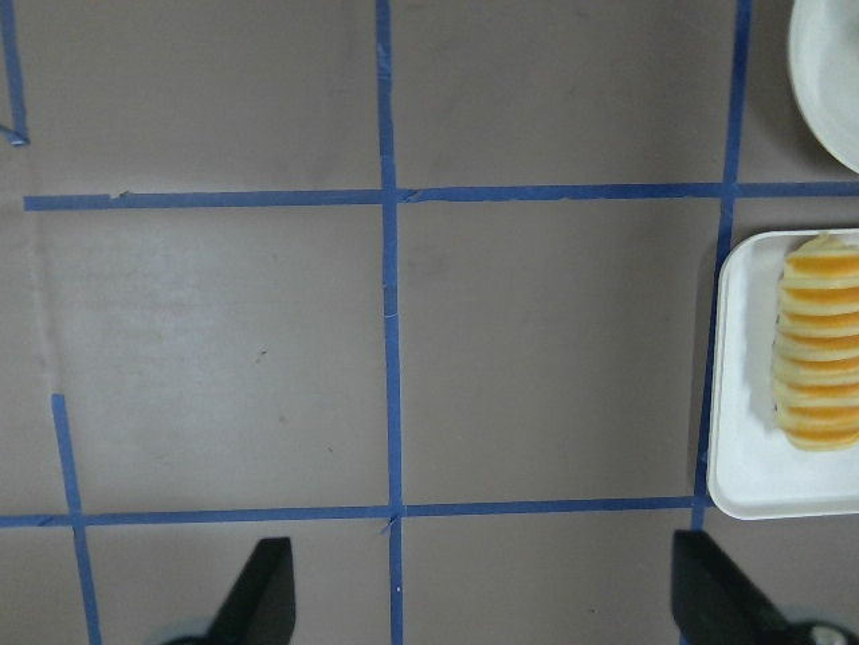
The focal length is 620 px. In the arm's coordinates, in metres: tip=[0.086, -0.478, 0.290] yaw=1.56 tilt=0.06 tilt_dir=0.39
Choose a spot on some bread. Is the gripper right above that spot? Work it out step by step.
Bread: at (815, 350)
Where the gripper would land: (440, 334)
Error right in the picture ≈ 0.256 m
Error up in the picture ≈ -0.011 m
Picture right, in the arm's axes = (cos(yaw), sin(yaw)) = (cos(1.56), sin(1.56)) = (0.011, 1.000)
Picture up, in the arm's axes = (-sin(yaw), cos(yaw)) = (-1.000, 0.011)
Move = error right * picture right + error up * picture up = 0.256 * (0.011, 1.000) + (-0.011) * (-1.000, 0.011) = (0.014, 0.256) m
Target = tip + move = (0.086, -0.478) + (0.014, 0.256) = (0.100, -0.222) m
Distance to move = sqrt(0.014^2 + 0.256^2) = 0.256 m
Lined up (within 0.02 m)? 0.256 >= 0.02, so no
